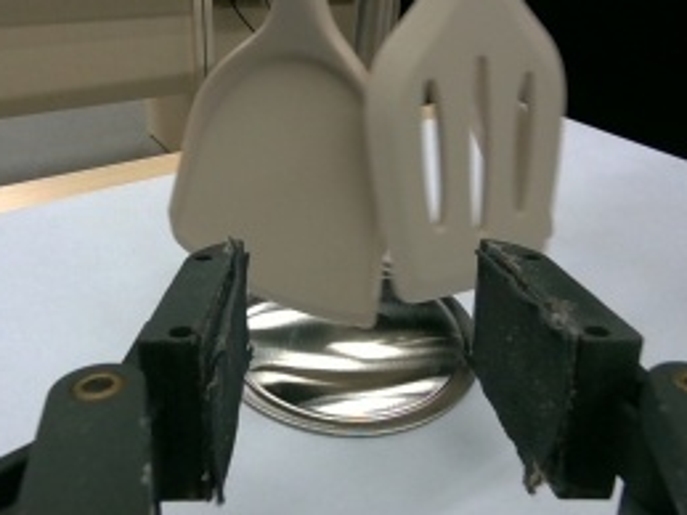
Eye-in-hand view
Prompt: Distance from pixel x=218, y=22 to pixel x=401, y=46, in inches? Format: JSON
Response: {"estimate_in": 55.5}

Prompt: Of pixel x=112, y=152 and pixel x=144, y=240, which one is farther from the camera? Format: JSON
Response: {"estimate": "pixel x=112, y=152"}

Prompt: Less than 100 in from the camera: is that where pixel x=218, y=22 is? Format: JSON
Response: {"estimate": true}

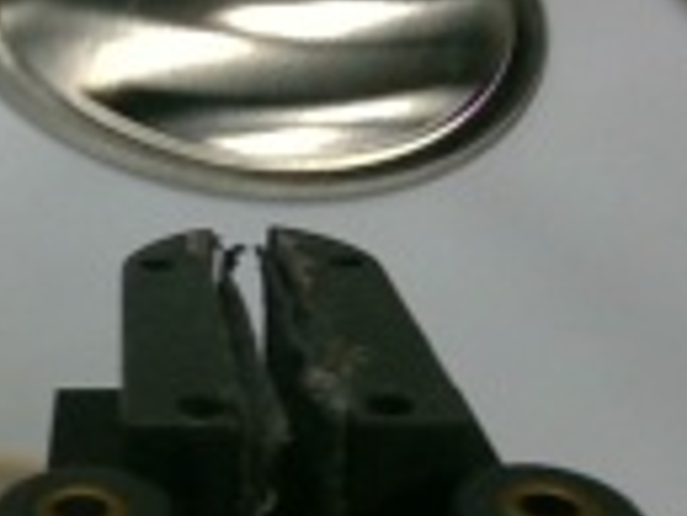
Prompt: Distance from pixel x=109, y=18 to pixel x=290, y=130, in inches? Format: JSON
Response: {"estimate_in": 2.0}

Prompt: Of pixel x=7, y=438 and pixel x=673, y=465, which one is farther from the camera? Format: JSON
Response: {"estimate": "pixel x=673, y=465"}

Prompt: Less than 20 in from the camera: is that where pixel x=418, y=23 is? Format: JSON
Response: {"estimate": true}

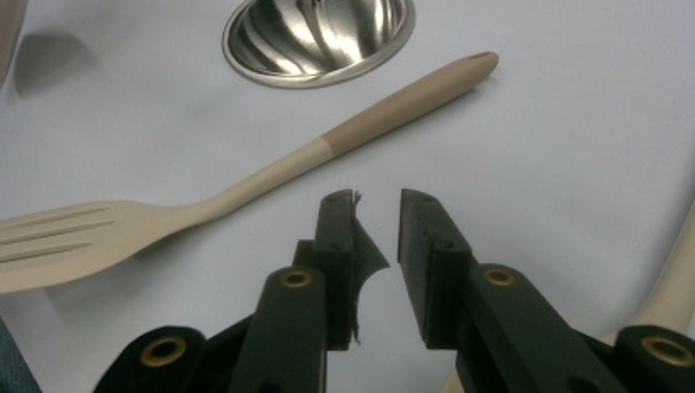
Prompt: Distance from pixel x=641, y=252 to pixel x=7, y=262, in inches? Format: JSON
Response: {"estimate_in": 11.3}

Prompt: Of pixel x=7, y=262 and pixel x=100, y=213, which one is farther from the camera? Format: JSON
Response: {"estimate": "pixel x=100, y=213"}

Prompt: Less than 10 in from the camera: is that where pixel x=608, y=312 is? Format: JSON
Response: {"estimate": true}

